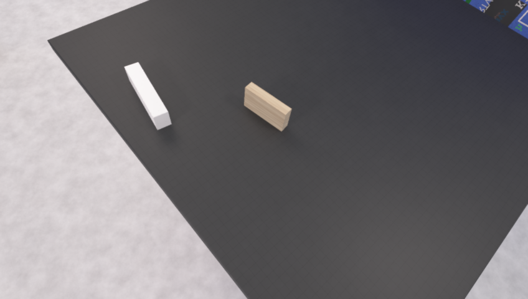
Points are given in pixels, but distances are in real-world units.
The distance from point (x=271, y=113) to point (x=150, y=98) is 213 mm.
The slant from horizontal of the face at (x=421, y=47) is 0°.
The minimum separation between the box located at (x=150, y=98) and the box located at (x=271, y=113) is 140 mm.
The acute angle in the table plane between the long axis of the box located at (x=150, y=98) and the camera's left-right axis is 57°.
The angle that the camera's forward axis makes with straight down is 31°.
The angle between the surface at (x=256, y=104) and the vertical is 0°.
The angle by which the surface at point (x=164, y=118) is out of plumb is 0°.
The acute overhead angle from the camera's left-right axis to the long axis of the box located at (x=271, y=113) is 38°.
